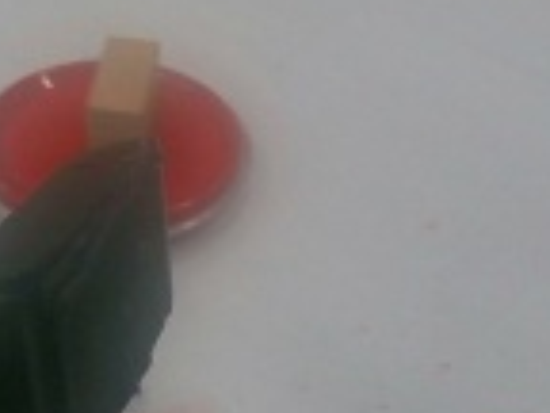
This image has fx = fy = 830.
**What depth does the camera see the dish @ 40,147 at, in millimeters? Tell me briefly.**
From the lens, the dish @ 40,147 is about 245mm away.

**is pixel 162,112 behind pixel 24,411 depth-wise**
Yep

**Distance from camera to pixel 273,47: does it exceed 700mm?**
Nope

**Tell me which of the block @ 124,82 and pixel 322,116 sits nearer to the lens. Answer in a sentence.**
Comparing how far the block @ 124,82 and pixel 322,116 are from the camera, the nearer is the block @ 124,82.

